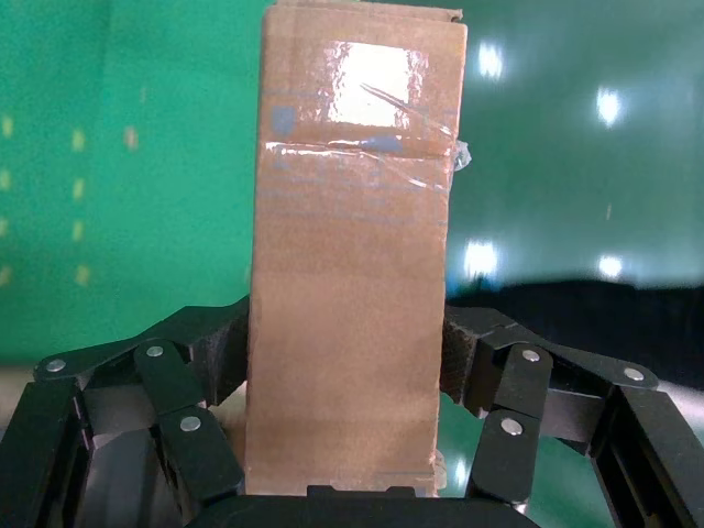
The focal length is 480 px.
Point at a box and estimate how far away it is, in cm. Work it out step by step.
Pixel: (362, 61)
Endpoints: (255, 245), (444, 254)
Apparent size = sqrt((444 - 255)^2 + (254 - 245)^2) = 189 px
Physical size ≈ 5.0 cm
Depth = focal length * physical size / apparent size = 480 * 5.0 / 189 = 12.7 cm
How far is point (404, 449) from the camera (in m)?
0.132
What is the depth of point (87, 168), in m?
0.575
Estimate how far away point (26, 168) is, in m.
0.553
